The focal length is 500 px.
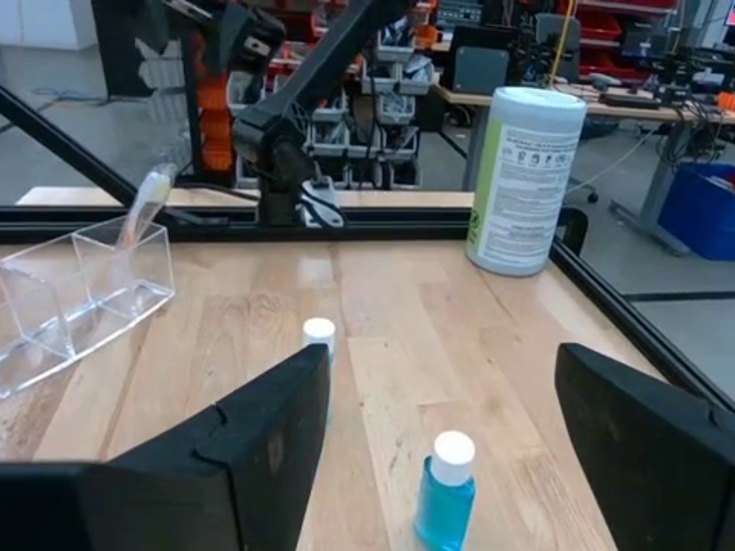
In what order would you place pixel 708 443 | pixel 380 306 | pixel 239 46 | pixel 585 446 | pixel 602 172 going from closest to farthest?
1. pixel 708 443
2. pixel 585 446
3. pixel 239 46
4. pixel 380 306
5. pixel 602 172

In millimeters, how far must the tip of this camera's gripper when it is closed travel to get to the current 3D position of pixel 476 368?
369

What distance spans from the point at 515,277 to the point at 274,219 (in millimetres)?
320

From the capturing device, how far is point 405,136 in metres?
2.24

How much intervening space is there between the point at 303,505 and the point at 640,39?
5448mm

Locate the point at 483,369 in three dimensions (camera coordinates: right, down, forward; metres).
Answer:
(0.110, 0.089, 0.459)

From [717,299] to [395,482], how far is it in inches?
99.04

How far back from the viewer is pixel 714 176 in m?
2.77

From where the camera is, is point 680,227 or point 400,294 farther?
point 680,227

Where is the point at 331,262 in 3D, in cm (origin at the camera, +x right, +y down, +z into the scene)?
(-4.4, -1.6, 62.0)

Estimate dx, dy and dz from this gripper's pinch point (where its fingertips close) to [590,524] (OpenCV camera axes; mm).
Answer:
(135, 150, 215)

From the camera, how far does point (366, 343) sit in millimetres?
484

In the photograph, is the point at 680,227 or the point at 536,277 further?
the point at 680,227

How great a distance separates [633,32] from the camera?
434.8 cm

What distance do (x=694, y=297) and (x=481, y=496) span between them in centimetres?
241.1

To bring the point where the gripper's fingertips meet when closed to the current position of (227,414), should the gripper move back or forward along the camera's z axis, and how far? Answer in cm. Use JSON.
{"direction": "back", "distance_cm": 3.7}

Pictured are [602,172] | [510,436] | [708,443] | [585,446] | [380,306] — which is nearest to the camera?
[708,443]

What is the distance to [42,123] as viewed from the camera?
0.55 meters

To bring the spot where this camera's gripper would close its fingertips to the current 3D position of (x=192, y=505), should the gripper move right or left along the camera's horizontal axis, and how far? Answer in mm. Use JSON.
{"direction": "left", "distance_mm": 34}

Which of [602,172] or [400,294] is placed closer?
[400,294]

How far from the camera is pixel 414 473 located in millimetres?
354

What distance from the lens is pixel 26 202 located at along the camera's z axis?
0.69 m

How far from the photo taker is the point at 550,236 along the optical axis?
23.92 inches

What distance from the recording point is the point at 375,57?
205.0cm

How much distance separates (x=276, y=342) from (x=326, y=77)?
0.35 metres

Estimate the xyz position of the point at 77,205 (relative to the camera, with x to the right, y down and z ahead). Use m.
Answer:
(-0.378, -0.091, 0.659)

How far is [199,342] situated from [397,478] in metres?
0.23
